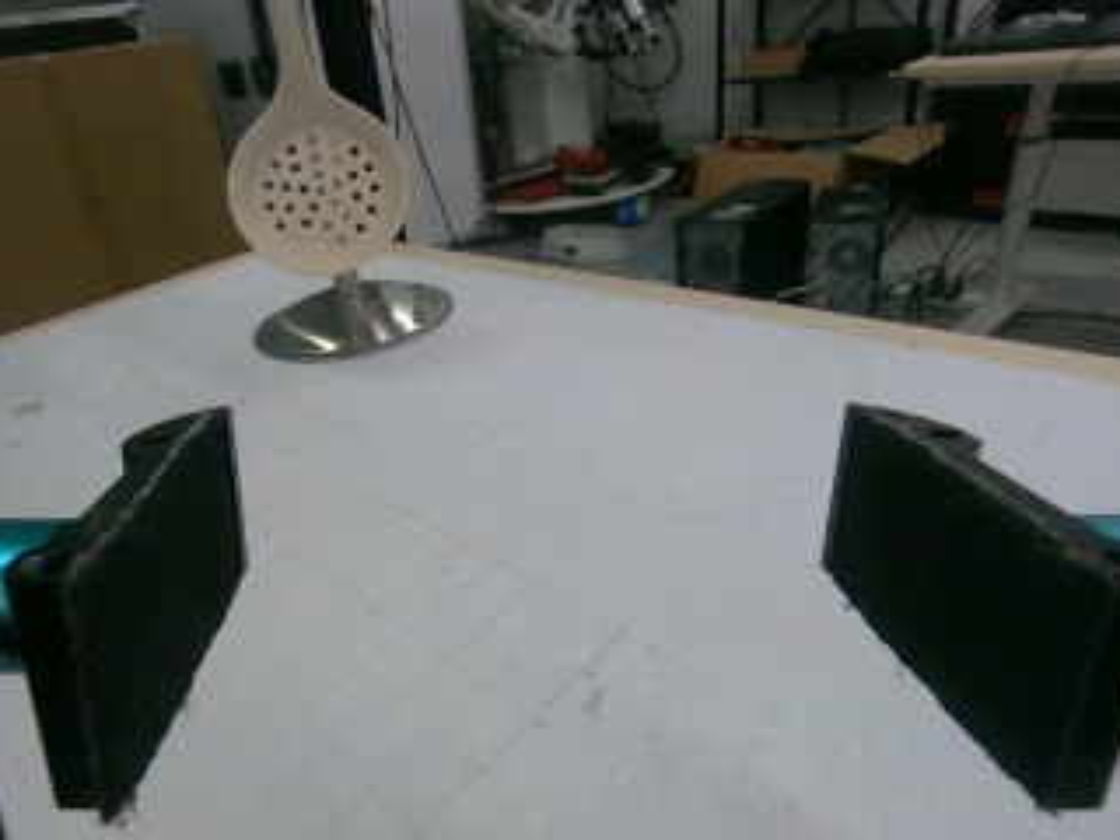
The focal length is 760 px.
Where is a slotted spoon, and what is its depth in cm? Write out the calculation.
Position in the image: (316, 169)
Edges: (234, 205), (400, 151)
Size in the image = sqrt((400 - 234)^2 + (205 - 151)^2) = 175 px
Physical size ≈ 11.5 cm
Distance = focal length * physical size / size in the image = 760 * 11.5 / 175 = 49.9 cm
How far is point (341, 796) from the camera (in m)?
0.216
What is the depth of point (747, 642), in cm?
24.3
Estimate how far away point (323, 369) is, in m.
0.492
